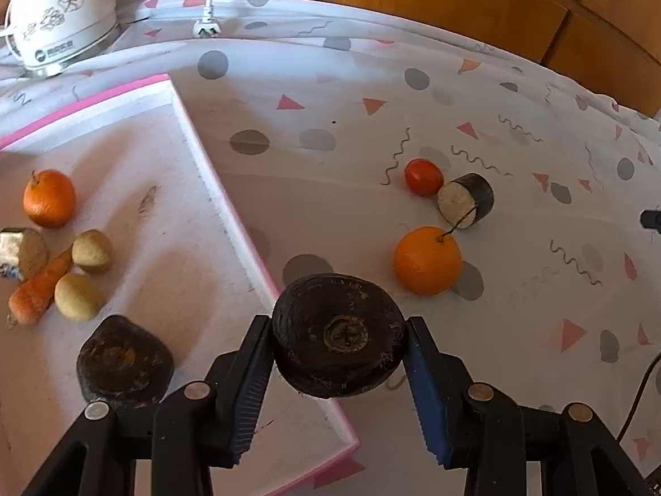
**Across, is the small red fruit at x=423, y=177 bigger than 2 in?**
No

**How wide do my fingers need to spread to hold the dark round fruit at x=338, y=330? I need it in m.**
Around 0.041 m

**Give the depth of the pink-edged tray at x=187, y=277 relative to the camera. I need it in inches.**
Around 7.2 in

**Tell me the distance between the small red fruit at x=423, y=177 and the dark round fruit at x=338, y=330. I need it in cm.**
Around 17.2 cm

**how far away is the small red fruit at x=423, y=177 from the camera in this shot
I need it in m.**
Around 0.248 m

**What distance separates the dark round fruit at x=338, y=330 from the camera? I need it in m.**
Around 0.104 m

